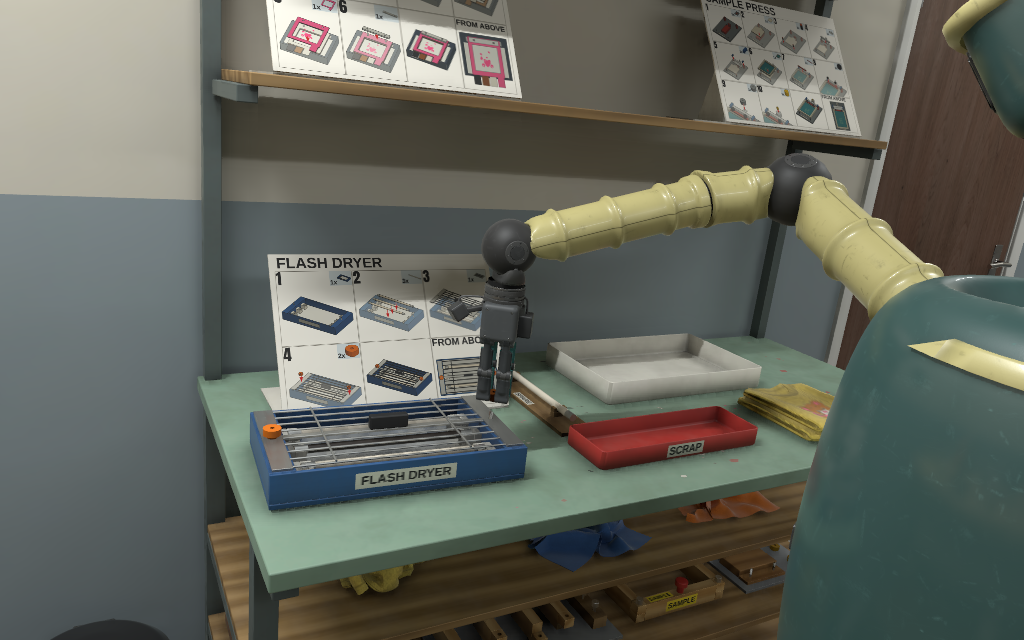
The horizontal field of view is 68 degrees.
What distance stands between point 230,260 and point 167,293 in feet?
0.41

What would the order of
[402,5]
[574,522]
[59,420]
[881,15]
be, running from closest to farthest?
[574,522]
[402,5]
[59,420]
[881,15]

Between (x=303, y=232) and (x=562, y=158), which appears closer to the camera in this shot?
(x=303, y=232)

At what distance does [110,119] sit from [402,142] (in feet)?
1.69

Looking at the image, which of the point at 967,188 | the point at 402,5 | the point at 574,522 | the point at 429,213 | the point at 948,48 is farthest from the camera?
the point at 967,188

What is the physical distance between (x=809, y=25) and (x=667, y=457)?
1.11 meters

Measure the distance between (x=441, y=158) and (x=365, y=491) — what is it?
0.76 meters

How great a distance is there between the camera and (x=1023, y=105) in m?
0.55

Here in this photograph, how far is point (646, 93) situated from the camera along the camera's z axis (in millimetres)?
1756

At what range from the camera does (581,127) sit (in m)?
1.70

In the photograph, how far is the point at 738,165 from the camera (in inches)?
76.94

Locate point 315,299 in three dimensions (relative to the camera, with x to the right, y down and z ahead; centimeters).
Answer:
(-34.1, -3.6, 131.7)

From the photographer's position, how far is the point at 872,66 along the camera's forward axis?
2080mm

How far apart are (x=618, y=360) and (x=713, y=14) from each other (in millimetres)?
782

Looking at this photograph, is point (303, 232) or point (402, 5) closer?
point (402, 5)

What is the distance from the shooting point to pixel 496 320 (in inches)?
45.50

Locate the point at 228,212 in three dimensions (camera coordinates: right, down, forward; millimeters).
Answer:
(-522, -198, 1397)

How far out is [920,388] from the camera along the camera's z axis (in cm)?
56.2

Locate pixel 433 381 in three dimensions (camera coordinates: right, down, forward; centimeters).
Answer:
(-14.3, 11.2, 138.5)

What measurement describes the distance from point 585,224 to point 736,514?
935 mm

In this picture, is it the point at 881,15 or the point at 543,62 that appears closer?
the point at 543,62

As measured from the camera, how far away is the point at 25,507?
1.38 metres

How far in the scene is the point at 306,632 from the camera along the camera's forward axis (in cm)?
123.3
